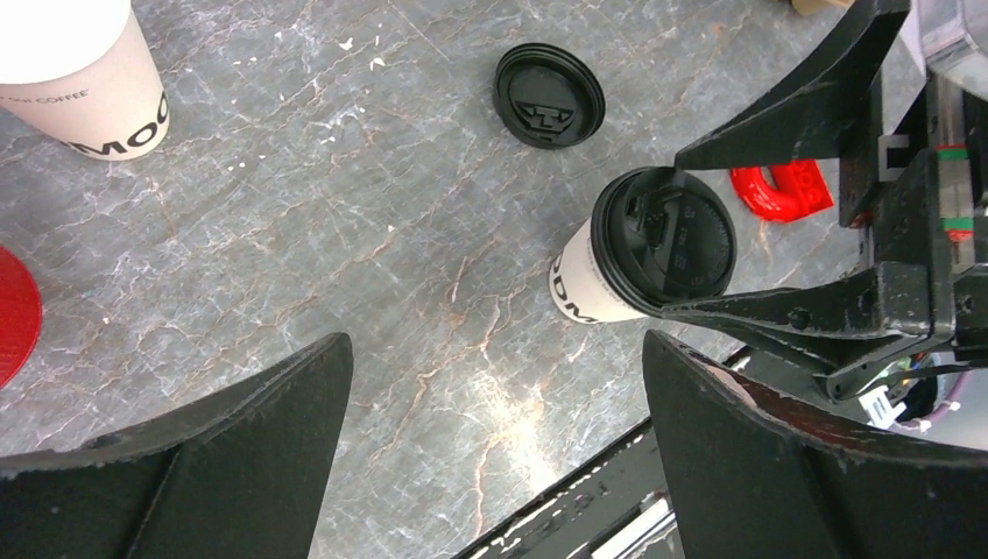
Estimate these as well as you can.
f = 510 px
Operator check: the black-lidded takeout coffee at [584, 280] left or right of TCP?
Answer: right
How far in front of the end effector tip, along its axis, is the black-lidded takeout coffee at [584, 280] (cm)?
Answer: Approximately 11.5 cm.
